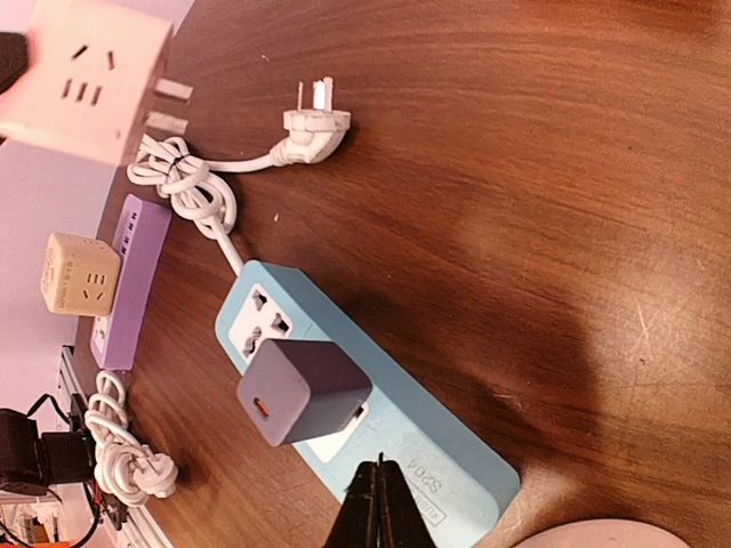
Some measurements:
<question>Which has the lower depth value, the spot at pixel (322, 143) or the spot at pixel (692, 209)? Return JSON.</question>
<answer>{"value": "spot at pixel (692, 209)"}</answer>
<question>Which has the lower depth value, the grey charger at (299, 391) or the spot at pixel (487, 441)? Return JSON.</question>
<answer>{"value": "grey charger at (299, 391)"}</answer>
<question>Which has the lower depth value, the teal strip at (456, 451) or the spot at pixel (319, 88)? Return JSON.</question>
<answer>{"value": "teal strip at (456, 451)"}</answer>
<question>Which has the lower depth value, the spot at pixel (167, 332) or the spot at pixel (268, 315)? Return JSON.</question>
<answer>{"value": "spot at pixel (268, 315)"}</answer>
